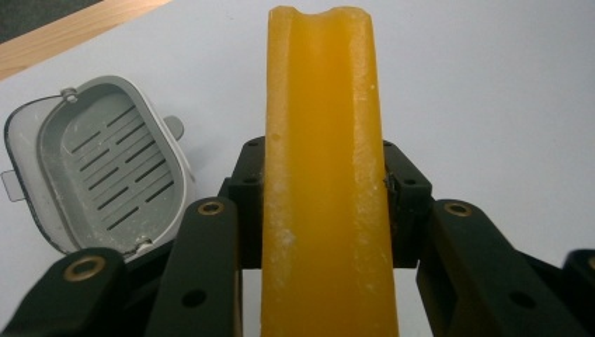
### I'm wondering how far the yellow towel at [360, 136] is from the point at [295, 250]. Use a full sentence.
I can't tell, because I don't see any yellow towel.

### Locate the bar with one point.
[323, 174]

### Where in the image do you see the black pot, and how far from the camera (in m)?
I can't spot any black pot.

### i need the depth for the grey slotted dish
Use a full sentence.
The scene depth at the grey slotted dish is 0.208 m.

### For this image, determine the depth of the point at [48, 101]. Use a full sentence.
The camera is separated from the point at [48, 101] by 0.202 m.

